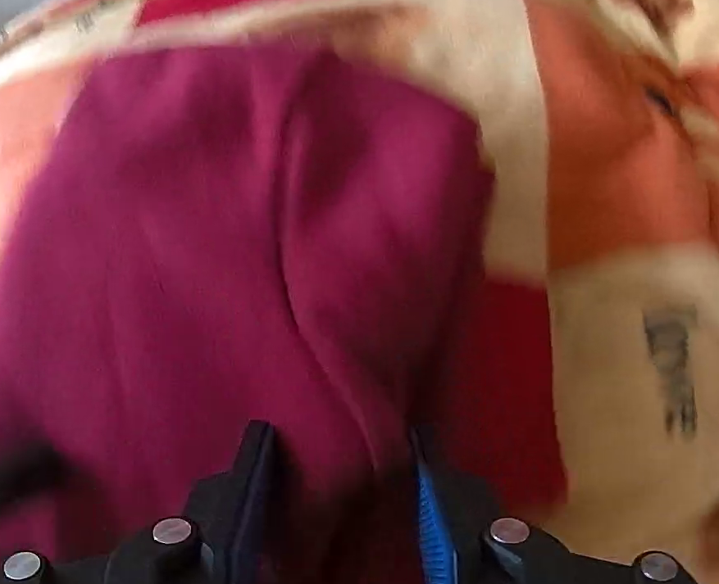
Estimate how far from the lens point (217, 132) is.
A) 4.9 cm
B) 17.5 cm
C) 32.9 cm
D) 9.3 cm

B

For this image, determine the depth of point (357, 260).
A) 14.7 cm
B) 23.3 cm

A

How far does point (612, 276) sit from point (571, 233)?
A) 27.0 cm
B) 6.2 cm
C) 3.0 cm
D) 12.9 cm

C

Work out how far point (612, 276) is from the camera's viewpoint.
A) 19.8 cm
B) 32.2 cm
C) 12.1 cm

A

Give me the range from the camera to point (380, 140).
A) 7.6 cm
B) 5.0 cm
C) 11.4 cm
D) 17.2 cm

D

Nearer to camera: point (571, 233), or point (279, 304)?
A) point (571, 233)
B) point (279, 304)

B

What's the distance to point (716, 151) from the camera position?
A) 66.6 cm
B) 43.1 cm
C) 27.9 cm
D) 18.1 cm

C

